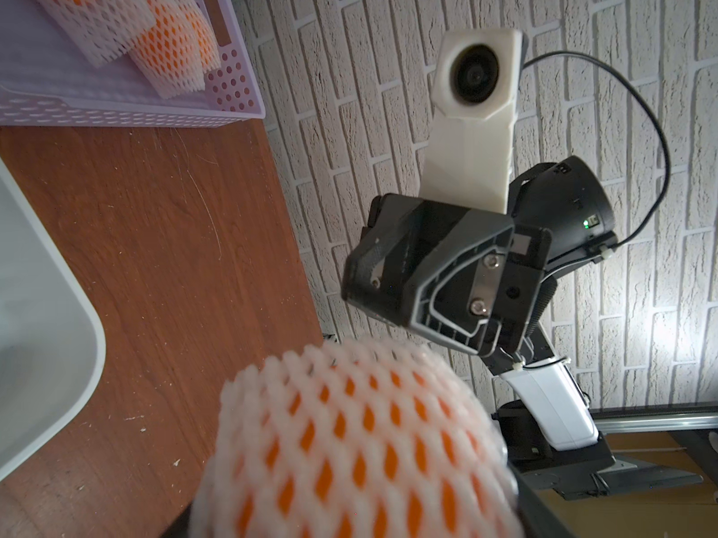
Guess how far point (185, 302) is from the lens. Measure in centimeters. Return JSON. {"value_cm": 35.9}
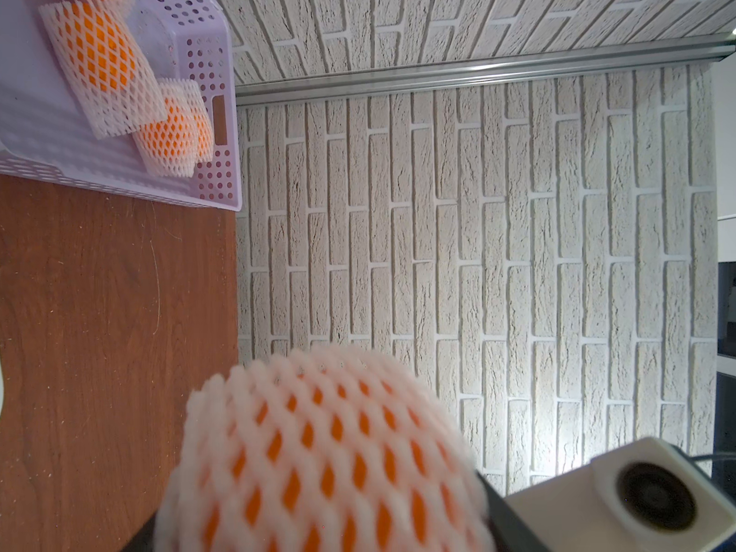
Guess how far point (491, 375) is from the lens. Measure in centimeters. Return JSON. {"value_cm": 65.9}
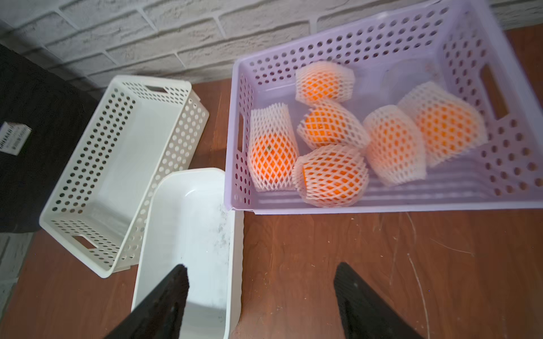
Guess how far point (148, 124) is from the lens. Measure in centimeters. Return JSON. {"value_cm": 49.4}
